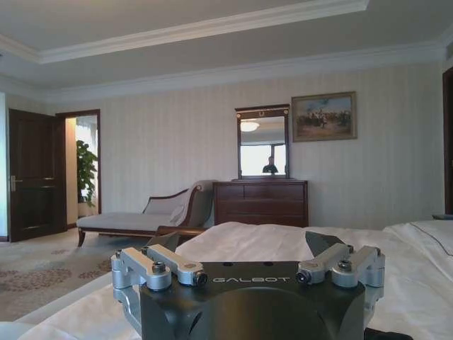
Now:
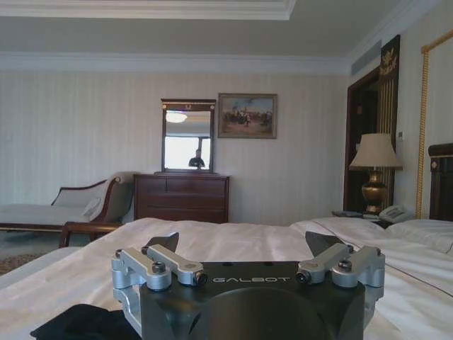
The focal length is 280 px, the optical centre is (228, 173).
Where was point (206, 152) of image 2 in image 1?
[280, 158]
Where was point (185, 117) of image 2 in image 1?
[257, 125]
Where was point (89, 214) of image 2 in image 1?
[175, 220]
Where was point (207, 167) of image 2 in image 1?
[282, 172]
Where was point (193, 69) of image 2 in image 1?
[265, 76]
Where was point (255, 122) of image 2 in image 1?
[332, 123]
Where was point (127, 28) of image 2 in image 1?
[202, 46]
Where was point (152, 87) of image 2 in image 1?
[226, 98]
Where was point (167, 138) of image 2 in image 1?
[242, 147]
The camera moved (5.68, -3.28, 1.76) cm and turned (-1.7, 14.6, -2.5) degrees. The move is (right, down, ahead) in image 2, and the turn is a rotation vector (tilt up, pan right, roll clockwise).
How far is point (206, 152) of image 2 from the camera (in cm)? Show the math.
In image 1: (280, 158)
Lens distortion: small
Without the rotation = (280, 158) rotated by (1.7, -14.6, 2.5) degrees = (209, 151)
Parallax in x = 209 - 206 = 3 px, too small to triangulate
Depth ≈ 372.1 cm
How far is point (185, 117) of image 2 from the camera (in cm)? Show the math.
In image 1: (257, 125)
Lens distortion: small
Without the rotation = (257, 125) rotated by (1.7, -14.6, 2.5) degrees = (187, 116)
Parallax in x = 187 - 185 = 2 px, too small to triangulate
Depth ≈ 370.6 cm
